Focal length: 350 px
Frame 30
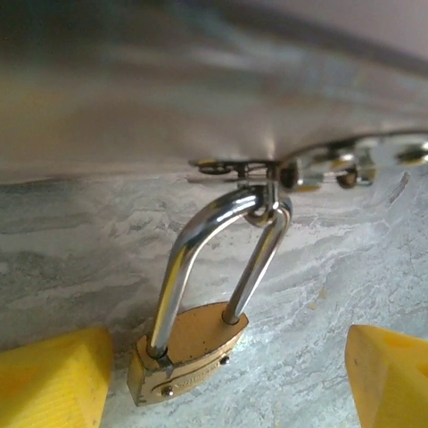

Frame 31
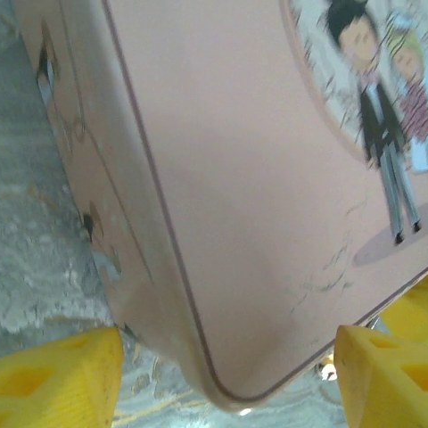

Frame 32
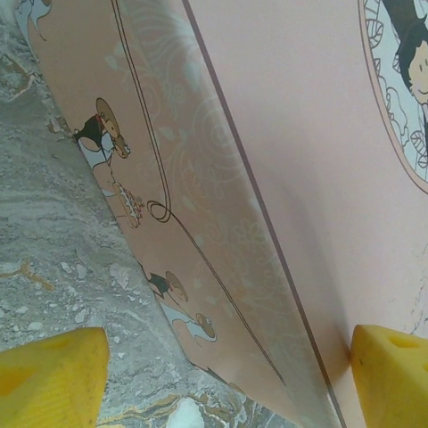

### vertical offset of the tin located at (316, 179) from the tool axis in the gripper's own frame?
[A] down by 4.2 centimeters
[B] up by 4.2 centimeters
[B] up by 4.2 centimeters

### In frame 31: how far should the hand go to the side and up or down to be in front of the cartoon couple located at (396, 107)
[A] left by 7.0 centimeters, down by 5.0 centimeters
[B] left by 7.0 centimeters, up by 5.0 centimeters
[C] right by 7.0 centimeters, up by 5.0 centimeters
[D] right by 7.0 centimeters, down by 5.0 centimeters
[C] right by 7.0 centimeters, up by 5.0 centimeters

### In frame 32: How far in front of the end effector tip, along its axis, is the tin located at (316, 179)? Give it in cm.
1.4 centimeters.

